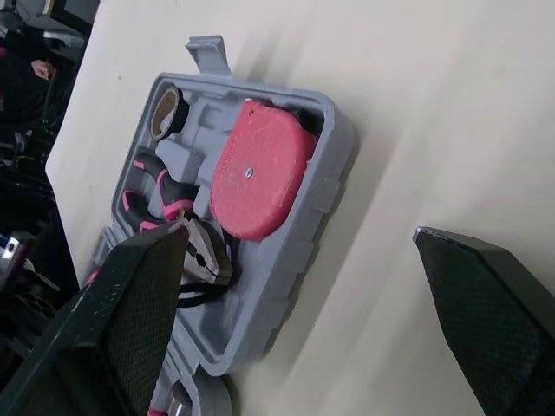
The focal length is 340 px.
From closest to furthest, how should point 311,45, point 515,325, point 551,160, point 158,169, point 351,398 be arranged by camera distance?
point 515,325 → point 551,160 → point 351,398 → point 311,45 → point 158,169

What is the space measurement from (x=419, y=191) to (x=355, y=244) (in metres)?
0.029

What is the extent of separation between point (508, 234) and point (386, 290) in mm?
39

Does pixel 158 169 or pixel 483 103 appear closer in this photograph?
pixel 483 103

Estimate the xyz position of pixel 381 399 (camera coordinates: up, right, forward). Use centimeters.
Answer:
(-5.8, 3.3, 10.5)

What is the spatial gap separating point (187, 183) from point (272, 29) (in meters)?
0.102

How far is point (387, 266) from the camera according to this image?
11.3cm

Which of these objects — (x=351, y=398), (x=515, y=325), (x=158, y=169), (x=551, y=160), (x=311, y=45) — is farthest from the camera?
(x=158, y=169)

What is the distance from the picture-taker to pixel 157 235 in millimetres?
82

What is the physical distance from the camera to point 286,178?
0.411ft

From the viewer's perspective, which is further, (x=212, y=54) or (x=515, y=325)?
(x=212, y=54)

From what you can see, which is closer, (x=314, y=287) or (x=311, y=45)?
(x=314, y=287)

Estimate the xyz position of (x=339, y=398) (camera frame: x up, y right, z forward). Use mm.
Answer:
(-64, 22, 117)

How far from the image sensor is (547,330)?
0.184 feet

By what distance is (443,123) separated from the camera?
108 mm

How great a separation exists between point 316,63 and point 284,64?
0.025 metres

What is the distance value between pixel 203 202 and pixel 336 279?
0.296 ft

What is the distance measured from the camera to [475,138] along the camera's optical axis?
0.100m

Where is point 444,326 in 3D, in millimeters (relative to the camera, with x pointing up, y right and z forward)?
(-28, 42, 84)

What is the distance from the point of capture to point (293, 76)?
170mm

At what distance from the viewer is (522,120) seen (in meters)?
0.093

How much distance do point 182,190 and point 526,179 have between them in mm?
165

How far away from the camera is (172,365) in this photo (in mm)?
165
